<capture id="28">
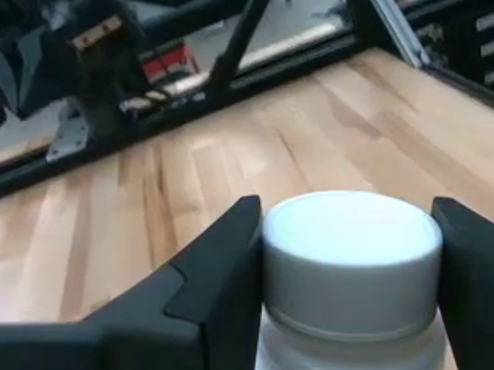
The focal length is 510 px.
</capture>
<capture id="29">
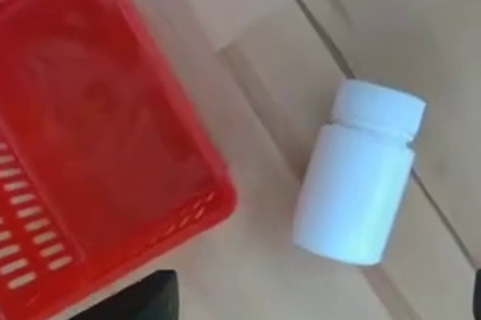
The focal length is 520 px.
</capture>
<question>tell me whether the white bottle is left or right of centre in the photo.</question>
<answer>right</answer>
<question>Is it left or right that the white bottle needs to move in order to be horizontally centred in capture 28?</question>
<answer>left</answer>
